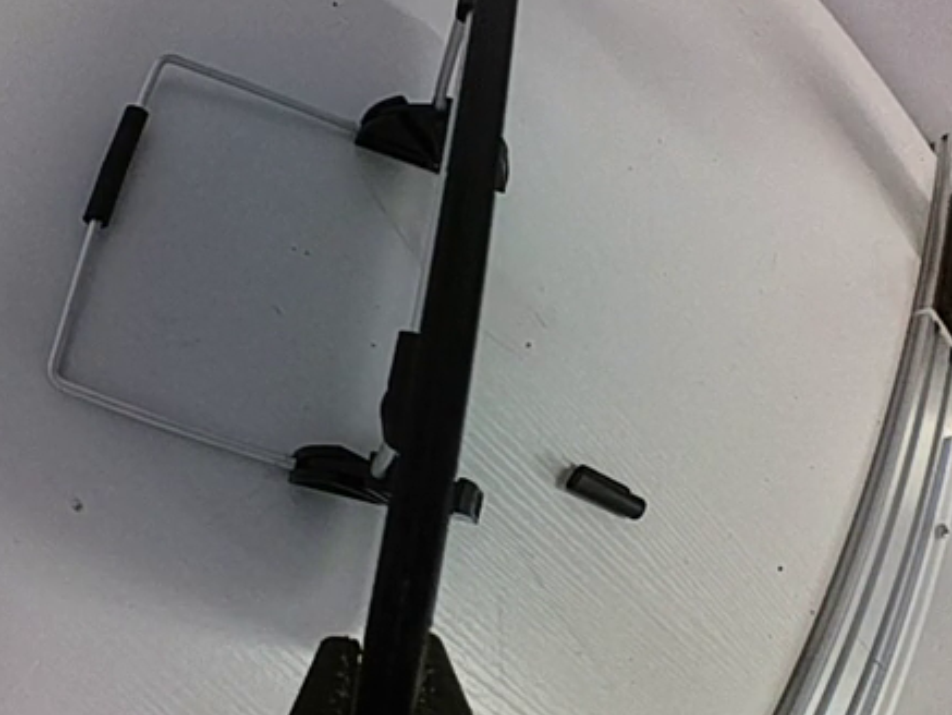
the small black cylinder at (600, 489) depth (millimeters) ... 319
